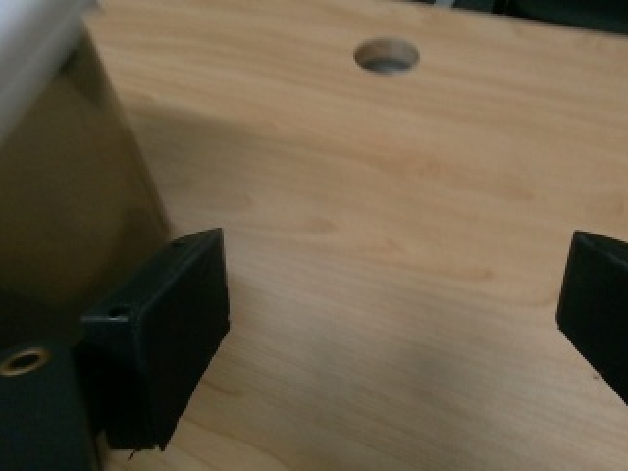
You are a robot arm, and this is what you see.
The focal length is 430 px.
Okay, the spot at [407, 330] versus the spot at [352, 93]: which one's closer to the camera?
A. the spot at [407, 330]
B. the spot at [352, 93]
A
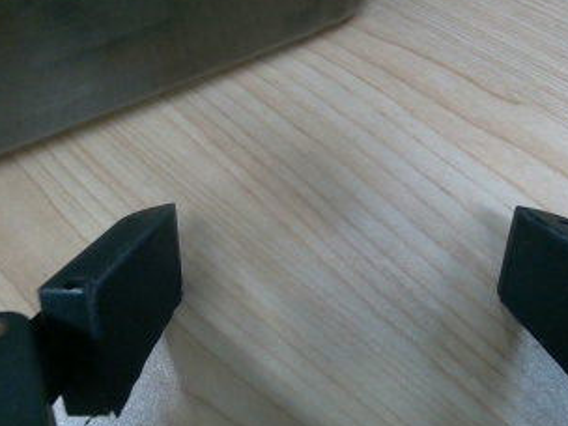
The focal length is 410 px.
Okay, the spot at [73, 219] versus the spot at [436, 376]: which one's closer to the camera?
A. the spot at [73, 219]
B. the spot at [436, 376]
B
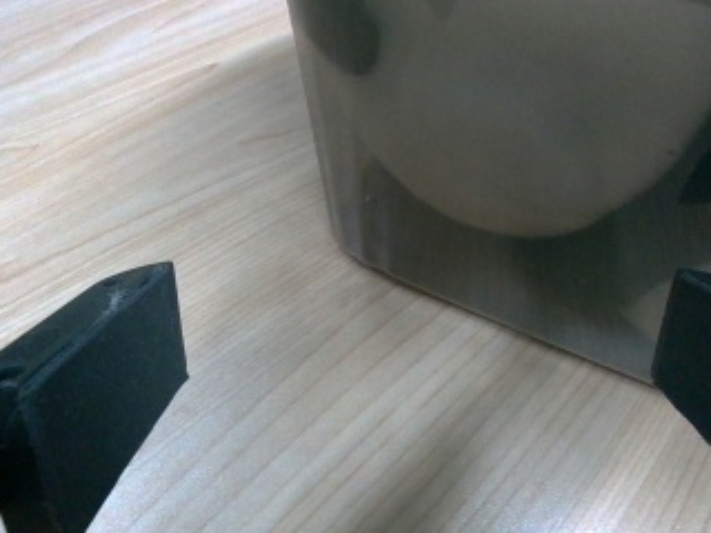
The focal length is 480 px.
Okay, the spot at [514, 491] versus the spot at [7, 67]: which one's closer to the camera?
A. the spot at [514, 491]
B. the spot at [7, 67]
A
